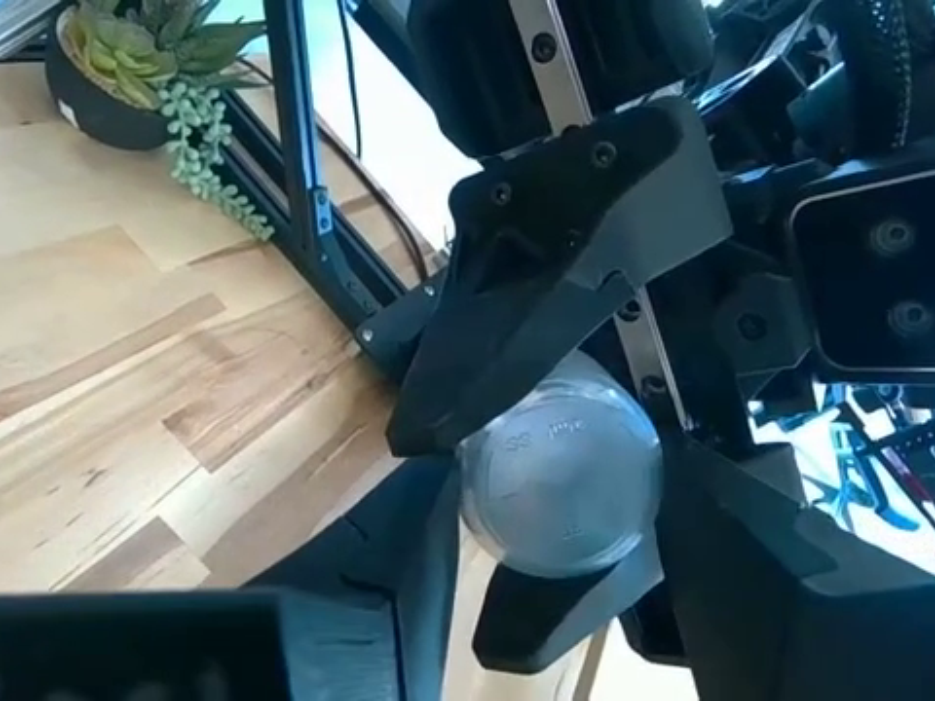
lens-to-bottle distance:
3.8 inches
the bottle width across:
1.3 inches
